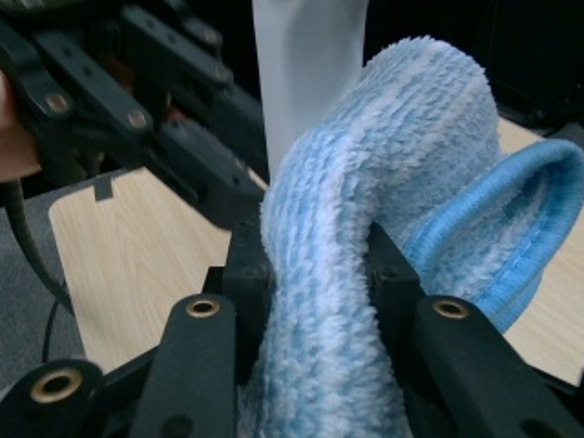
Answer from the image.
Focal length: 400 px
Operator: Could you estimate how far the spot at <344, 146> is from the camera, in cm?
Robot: Approximately 8.6 centimetres.
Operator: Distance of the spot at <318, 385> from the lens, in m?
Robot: Approximately 0.069 metres.
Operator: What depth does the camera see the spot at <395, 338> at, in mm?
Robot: Approximately 78 millimetres.
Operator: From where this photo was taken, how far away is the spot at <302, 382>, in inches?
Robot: Approximately 2.7 inches.
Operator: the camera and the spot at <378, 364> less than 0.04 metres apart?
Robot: Nope.
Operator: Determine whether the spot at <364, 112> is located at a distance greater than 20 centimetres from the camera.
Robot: Nope.
